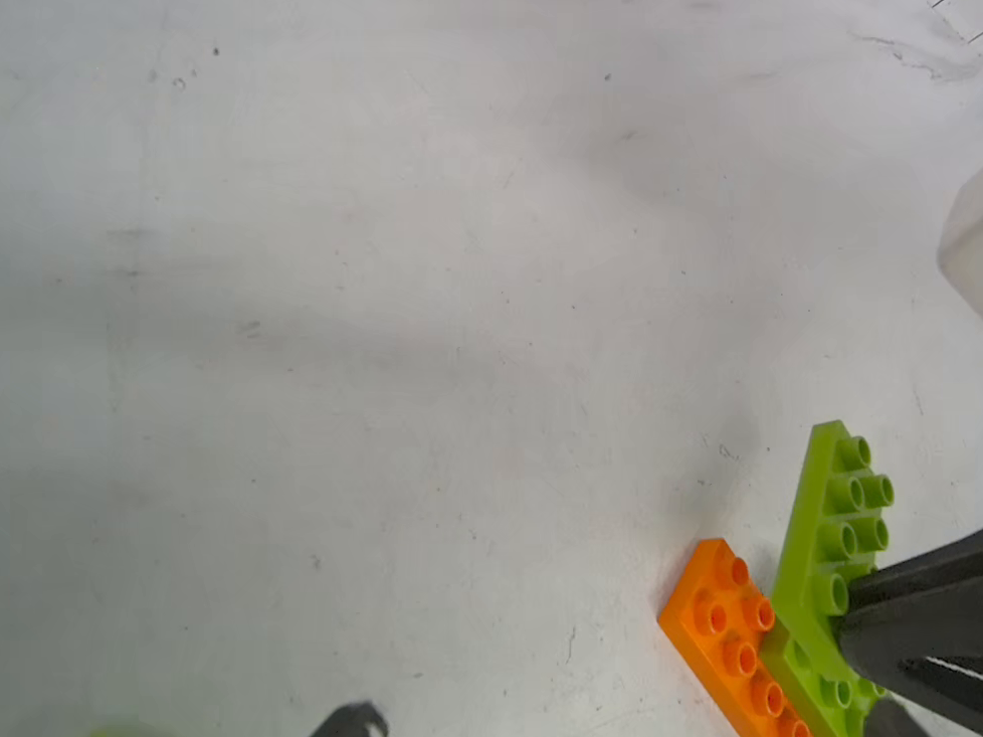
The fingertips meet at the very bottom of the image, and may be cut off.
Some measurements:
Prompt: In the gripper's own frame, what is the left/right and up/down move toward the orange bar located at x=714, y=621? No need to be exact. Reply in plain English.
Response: Aligning the claw with the orange bar located at x=714, y=621 in the tool frame takes 4 centimetres to the right and 7 centimetres down.

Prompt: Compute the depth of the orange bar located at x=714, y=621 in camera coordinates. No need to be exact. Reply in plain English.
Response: Seen from the camera, the orange bar located at x=714, y=621 lies at a depth of 20 centimetres.

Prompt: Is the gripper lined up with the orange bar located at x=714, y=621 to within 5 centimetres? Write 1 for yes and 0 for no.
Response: 0

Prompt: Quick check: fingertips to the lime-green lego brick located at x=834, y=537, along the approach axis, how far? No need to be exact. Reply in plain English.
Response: Moving straight along its axis, the tool tip reaches the level of the lime-green lego brick located at x=834, y=537 after 8 centimetres.

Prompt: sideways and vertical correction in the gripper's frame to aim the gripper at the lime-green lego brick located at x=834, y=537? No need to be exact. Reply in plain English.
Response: The alignment correction needed for the lime-green lego brick located at x=834, y=537 in the end effector's frame is 7 centimetres to the right and 4 centimetres down.

